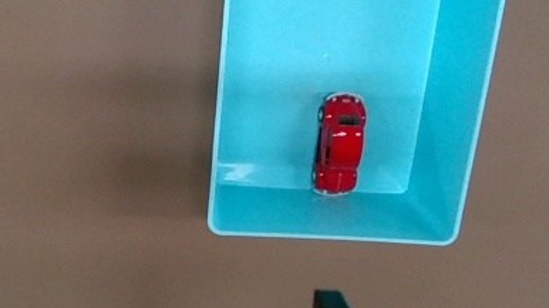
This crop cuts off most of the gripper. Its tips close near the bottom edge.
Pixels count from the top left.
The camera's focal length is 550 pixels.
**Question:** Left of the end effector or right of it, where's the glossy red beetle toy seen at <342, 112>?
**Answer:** right

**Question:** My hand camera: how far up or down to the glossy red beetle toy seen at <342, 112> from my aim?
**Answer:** 5 millimetres up

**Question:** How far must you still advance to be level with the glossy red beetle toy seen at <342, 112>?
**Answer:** about 399 millimetres

